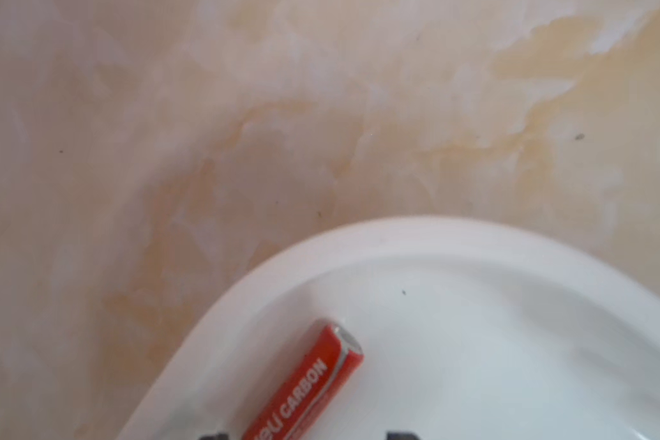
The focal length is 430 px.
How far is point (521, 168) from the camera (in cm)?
12.5
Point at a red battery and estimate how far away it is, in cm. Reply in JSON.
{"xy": [316, 380], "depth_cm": 12.1}
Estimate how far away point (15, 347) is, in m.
0.17
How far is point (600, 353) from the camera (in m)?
0.12
